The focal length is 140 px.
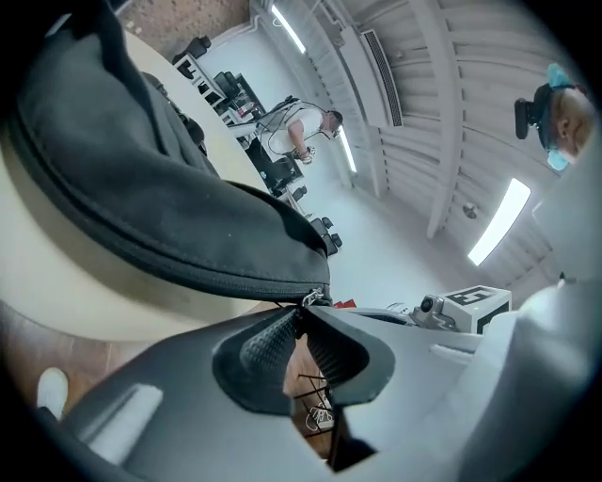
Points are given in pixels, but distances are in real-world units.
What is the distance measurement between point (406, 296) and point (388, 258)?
844mm

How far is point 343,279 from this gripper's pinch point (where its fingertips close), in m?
3.064

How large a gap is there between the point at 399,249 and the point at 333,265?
4.889ft

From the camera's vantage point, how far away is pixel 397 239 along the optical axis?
2.755 metres

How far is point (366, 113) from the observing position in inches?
74.90

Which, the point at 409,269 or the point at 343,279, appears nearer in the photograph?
the point at 409,269

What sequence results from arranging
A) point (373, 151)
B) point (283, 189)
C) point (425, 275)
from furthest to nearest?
1. point (283, 189)
2. point (373, 151)
3. point (425, 275)

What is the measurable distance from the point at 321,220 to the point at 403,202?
2188 millimetres

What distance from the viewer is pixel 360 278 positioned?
9.038ft

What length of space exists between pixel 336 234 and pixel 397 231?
1.415 m

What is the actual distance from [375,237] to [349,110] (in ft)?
10.495

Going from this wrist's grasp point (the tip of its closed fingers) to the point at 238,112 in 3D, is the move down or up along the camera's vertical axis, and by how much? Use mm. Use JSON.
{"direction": "up", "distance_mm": 1930}

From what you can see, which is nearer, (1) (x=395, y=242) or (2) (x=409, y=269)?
(2) (x=409, y=269)

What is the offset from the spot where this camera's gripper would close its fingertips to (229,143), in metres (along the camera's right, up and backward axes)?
(-0.334, 0.478, -0.415)

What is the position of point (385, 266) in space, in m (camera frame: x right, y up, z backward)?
(1.691, -0.579, -2.620)

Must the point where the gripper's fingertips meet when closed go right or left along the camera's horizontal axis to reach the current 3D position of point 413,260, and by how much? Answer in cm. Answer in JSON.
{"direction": "right", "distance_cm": 218.7}

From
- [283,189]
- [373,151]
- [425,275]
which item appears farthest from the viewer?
[283,189]

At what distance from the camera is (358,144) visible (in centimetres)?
337.5

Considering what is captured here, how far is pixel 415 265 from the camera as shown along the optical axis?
7.524ft

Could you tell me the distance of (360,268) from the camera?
286.5cm

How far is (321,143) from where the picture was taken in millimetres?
3936

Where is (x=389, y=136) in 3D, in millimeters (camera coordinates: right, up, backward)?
(1745, 2020, -2197)

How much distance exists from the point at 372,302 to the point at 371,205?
8.218 feet

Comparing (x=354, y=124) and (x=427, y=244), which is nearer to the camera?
(x=427, y=244)

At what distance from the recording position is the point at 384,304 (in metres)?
2.254

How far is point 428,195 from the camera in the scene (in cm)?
214.0

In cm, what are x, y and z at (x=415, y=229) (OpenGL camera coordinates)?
(248.7, 20.3, -263.5)
